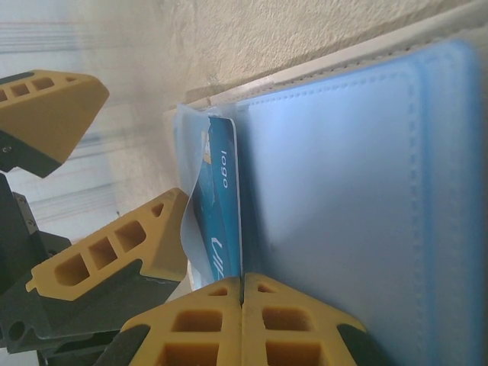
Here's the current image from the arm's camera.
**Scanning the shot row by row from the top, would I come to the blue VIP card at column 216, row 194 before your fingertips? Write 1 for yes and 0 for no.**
1

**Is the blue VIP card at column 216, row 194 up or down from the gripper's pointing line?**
up

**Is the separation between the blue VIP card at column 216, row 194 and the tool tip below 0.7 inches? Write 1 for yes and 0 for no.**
0

